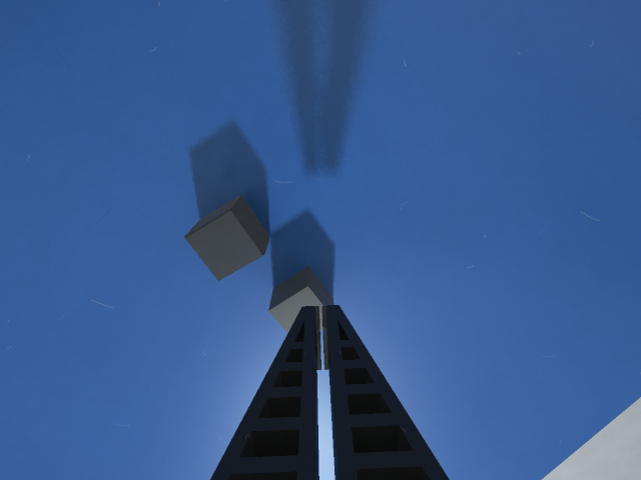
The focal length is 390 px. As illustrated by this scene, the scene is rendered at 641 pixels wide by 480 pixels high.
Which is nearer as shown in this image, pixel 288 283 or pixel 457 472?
pixel 288 283

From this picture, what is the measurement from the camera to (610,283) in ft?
0.624

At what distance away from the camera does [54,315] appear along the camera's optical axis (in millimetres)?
191

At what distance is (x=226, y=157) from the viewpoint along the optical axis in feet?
0.543

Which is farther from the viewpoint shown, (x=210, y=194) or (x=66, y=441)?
(x=66, y=441)

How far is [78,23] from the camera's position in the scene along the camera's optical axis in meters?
0.147

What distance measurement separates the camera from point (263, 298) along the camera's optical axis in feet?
0.622

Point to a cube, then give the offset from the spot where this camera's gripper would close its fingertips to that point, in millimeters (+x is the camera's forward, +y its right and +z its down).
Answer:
(298, 296), offset (20, -10, -8)

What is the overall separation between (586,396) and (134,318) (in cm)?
24.7

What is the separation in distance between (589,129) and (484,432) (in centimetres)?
17.0

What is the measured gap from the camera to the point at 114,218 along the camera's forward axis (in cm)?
17.4

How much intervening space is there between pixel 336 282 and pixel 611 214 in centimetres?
13.1

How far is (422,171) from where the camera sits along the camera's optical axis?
0.169 m

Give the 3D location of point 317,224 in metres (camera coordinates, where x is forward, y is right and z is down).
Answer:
(0.177, -0.001, -0.007)

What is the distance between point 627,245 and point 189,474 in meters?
0.267

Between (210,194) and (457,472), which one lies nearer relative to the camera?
(210,194)

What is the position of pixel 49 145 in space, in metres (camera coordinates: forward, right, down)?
(0.162, -0.114, -0.040)

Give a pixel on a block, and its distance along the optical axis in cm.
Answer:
(228, 238), 15.4 cm

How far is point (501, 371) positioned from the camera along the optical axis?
0.682 feet
